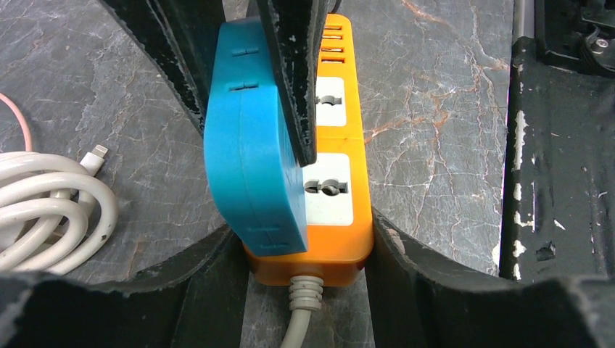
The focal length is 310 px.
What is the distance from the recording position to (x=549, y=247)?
0.522ft

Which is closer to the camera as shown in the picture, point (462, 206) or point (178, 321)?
point (178, 321)

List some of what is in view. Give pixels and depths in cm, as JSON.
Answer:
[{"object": "blue plug", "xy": [250, 159], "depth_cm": 6.5}, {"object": "orange power strip", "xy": [341, 243], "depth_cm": 11.5}]

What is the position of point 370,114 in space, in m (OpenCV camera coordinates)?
(0.037, -0.038, 0.197)

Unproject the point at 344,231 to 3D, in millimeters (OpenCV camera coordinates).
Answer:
(12, 21, 118)

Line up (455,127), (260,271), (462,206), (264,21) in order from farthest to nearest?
1. (455,127)
2. (462,206)
3. (260,271)
4. (264,21)

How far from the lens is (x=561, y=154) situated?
187 millimetres

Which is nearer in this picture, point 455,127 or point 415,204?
point 415,204

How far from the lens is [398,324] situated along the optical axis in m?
0.088

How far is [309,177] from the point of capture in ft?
0.423

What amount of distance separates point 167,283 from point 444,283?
0.057 metres

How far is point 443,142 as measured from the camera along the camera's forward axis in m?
0.189

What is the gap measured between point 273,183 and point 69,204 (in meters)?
0.109

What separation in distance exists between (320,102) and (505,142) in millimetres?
121

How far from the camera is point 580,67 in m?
0.218

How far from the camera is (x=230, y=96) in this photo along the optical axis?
0.231ft

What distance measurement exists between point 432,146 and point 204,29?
0.494 feet

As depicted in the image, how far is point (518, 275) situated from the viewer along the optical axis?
5.99 inches
